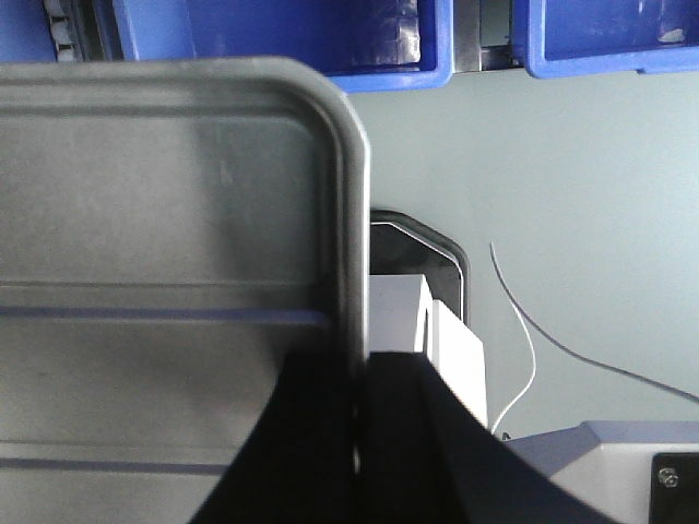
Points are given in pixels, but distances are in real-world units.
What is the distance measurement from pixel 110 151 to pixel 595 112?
0.965 metres

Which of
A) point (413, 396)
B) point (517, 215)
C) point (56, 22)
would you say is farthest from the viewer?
point (517, 215)

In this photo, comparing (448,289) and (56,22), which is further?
(448,289)

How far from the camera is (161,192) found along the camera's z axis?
0.117 m

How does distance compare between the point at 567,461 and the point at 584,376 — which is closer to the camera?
the point at 567,461

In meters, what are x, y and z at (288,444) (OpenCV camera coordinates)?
(-0.009, 0.031, 0.085)

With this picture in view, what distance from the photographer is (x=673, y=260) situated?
99.6 cm

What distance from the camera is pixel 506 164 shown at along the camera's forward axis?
3.122ft

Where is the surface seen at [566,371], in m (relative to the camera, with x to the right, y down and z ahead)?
(0.424, 0.248, 1.058)

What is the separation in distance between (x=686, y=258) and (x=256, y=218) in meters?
1.092

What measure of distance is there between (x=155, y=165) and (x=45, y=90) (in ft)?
0.086

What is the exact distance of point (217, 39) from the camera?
0.752m

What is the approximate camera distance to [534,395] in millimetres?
1122

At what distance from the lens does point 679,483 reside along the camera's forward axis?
1.061ft

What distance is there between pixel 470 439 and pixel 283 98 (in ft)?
0.238

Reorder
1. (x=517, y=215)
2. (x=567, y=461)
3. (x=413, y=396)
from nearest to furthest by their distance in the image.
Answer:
(x=413, y=396)
(x=567, y=461)
(x=517, y=215)

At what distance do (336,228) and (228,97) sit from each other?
0.035 meters

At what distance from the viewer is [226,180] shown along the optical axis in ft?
0.383

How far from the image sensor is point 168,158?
118 mm

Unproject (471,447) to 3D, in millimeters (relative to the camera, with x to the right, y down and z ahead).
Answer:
(19, 31, 82)

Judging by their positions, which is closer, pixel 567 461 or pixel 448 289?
pixel 567 461

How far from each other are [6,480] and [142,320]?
67 mm

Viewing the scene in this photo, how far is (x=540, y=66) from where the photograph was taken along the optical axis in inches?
22.08
